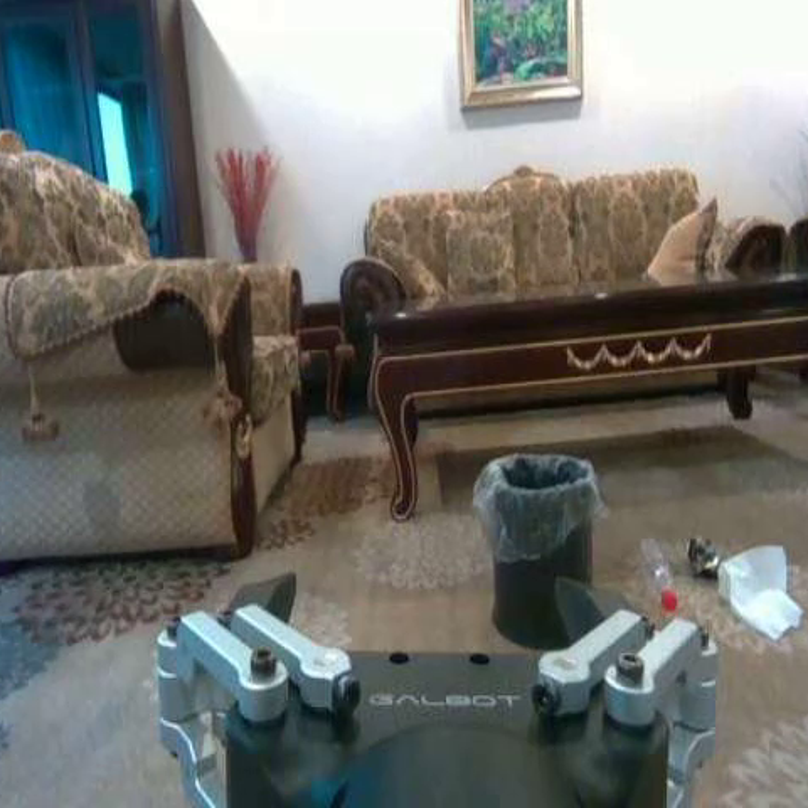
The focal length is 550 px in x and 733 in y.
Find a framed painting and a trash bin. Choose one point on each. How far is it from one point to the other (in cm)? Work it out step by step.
Framed painting: pixel (520, 46), depth ≈ 346.6 cm
Trash bin: pixel (536, 500), depth ≈ 108.3 cm
Difference in the image plane ≈ 192.9 cm
Depth difference = 346.6 - 108.3 = 238.3 cm
Total distance = √(difference in the image plane² + depth difference²) = √(192.9² + 238.3²) = 306.6 cm
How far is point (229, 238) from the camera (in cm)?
366.7
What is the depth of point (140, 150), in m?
3.33
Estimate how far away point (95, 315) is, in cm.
135.9
